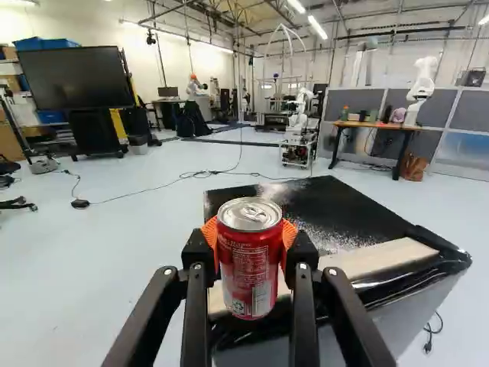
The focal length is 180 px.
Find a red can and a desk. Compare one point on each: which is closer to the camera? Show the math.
Red can: at (248, 267), depth ≈ 14.7 cm
Desk: at (374, 126), depth ≈ 259.5 cm
Depths: 14.7 < 259.5
Answer: red can
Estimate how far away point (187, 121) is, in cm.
525.8
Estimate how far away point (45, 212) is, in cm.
190.0
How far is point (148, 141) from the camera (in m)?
4.172
